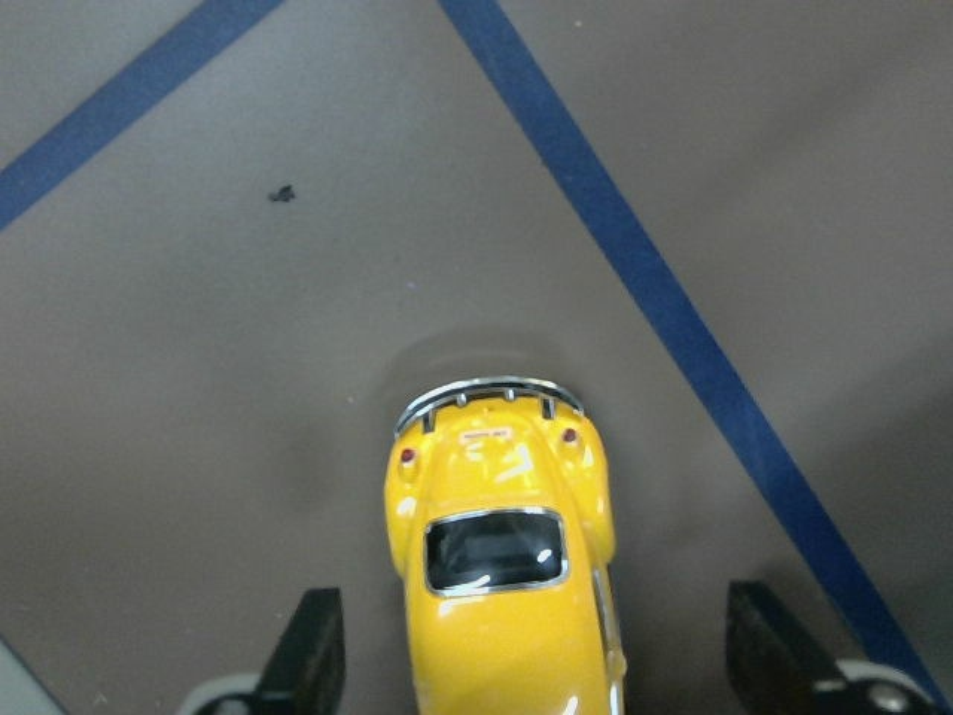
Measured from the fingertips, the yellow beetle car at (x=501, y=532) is 1.6 in away.
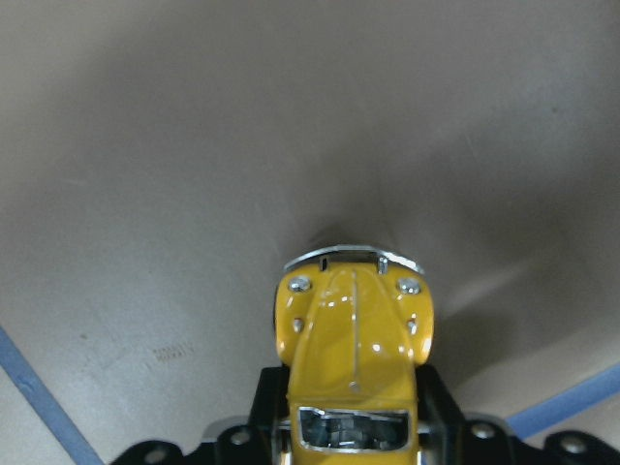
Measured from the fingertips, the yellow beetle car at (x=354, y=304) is 1.7 in away.
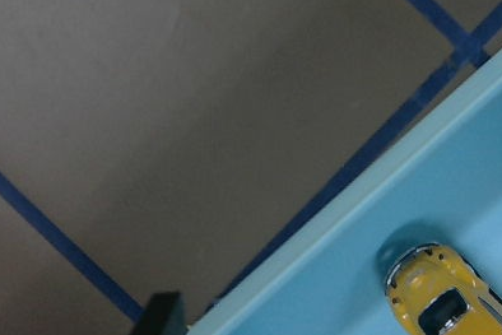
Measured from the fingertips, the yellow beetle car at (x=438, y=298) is 5.8 in away.
